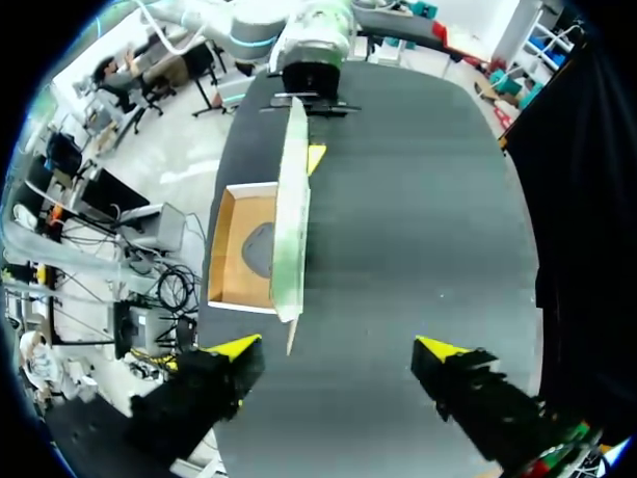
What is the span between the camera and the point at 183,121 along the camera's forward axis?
62.50 inches

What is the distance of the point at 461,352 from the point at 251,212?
14.36 inches

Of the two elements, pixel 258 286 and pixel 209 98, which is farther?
pixel 209 98

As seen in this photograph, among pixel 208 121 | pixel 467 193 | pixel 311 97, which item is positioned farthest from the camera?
pixel 208 121

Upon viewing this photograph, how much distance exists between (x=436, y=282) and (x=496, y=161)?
15.22 inches

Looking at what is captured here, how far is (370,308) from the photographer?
315 millimetres

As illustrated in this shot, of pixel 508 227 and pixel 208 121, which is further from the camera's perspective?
pixel 208 121

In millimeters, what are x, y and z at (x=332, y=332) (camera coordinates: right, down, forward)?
(19, 140, 308)

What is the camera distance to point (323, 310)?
0.318 m

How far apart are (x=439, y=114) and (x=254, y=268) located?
0.569 m

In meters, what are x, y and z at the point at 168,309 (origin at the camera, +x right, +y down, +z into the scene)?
(-0.832, 0.361, 0.944)

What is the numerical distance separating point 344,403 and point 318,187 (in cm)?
36.9

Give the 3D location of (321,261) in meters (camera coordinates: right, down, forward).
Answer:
(0.005, 0.035, 0.340)

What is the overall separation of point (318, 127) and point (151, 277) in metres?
1.220

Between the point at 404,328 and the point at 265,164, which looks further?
the point at 265,164

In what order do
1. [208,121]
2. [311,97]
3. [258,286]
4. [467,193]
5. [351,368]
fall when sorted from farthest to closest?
[208,121] > [467,193] > [258,286] > [351,368] > [311,97]

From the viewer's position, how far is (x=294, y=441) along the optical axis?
0.822 feet

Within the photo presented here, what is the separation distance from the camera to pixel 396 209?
0.361 metres

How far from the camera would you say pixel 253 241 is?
343mm

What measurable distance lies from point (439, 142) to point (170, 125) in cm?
233.8

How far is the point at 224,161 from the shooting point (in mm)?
412

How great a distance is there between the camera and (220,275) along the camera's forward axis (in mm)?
330

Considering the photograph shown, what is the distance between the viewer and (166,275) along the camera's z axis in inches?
38.71
